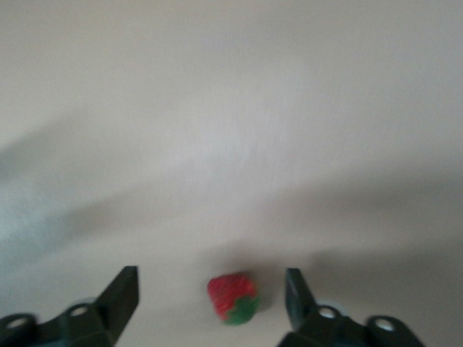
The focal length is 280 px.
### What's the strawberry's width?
~3.1cm

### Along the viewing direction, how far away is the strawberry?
~19.6cm

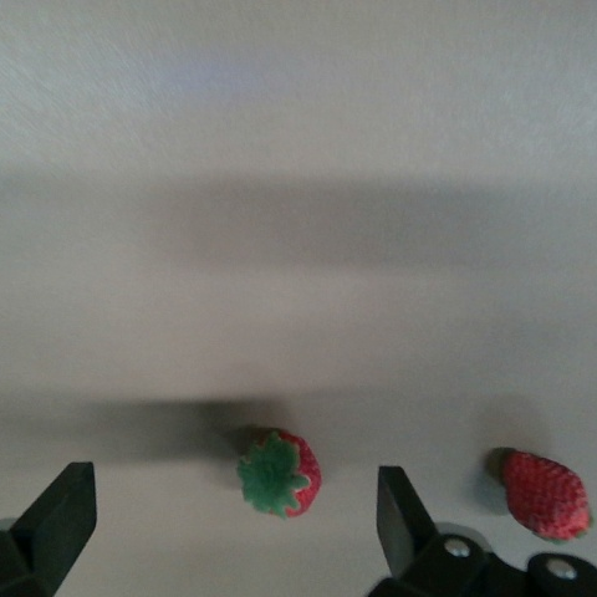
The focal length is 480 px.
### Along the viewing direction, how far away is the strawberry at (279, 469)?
~18.0cm

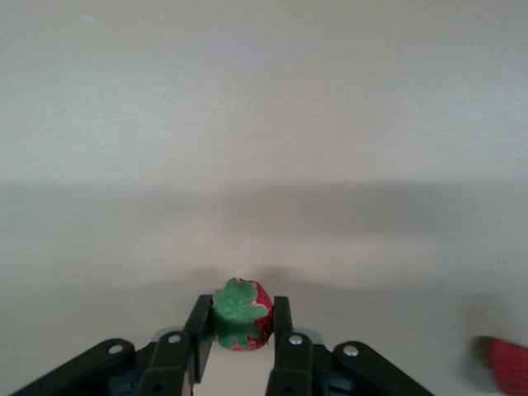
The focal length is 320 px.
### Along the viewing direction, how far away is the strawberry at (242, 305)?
~13.7cm

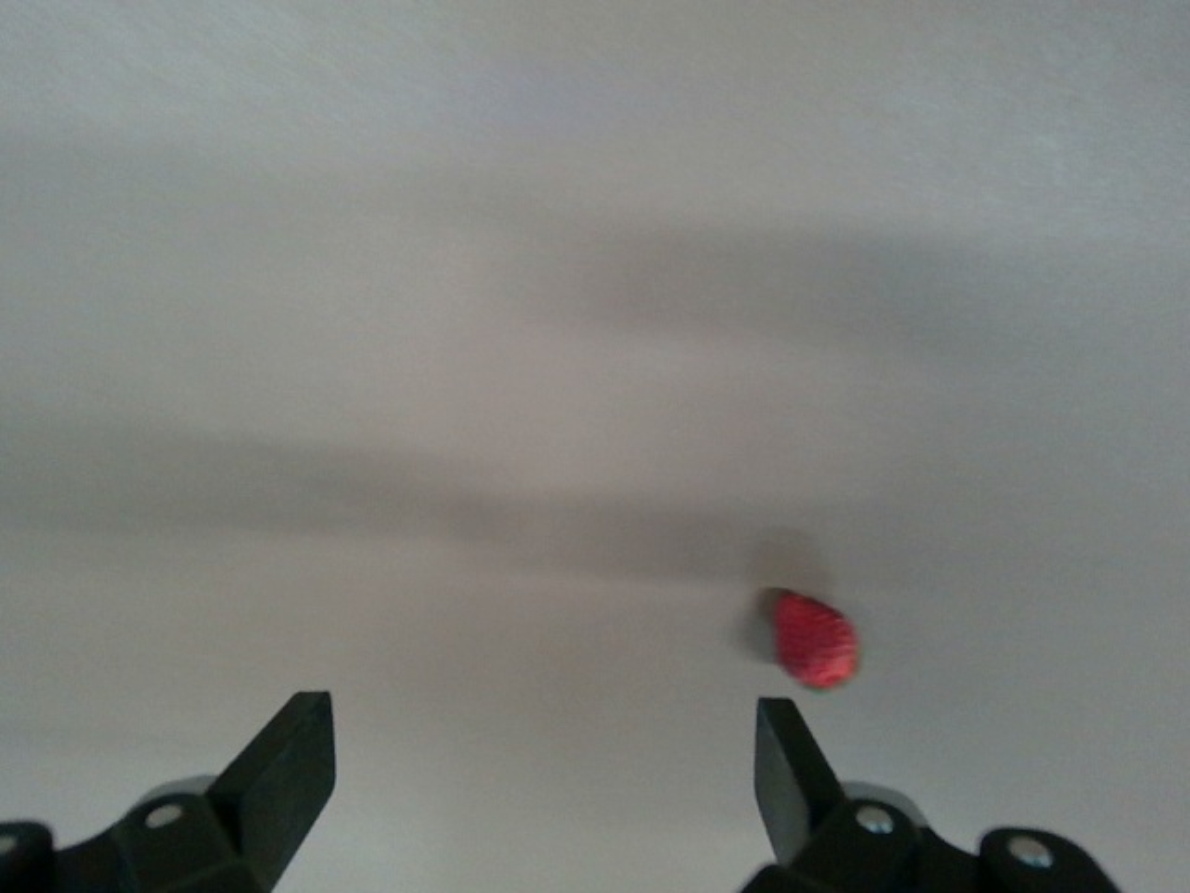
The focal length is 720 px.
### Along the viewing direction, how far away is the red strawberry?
~26.8cm

